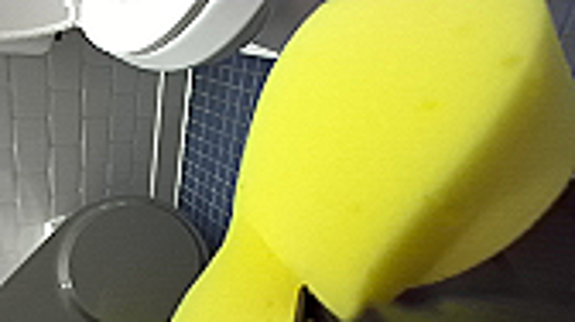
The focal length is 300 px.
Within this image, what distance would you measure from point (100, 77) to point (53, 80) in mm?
119

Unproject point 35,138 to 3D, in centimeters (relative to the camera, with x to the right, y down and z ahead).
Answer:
(-65.5, -6.7, 79.8)

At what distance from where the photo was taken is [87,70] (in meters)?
0.836

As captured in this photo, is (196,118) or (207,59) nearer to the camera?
(207,59)

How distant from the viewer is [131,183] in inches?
41.26

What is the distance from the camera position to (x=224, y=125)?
96.4 centimetres

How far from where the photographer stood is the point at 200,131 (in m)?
1.047

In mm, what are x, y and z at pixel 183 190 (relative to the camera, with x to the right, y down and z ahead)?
(-367, 101, 1142)

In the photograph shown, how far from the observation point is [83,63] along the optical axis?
0.824 metres

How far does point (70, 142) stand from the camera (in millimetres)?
864

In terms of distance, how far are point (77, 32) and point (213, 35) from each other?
0.655 meters

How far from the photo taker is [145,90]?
97.9 cm

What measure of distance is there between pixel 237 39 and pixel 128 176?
81.8cm

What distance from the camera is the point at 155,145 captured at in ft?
3.485

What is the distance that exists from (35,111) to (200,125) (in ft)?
1.475

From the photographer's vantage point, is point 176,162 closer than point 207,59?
No

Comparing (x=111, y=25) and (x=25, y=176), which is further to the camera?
(x=25, y=176)

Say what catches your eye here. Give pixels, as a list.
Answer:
- sponge (402, 145)
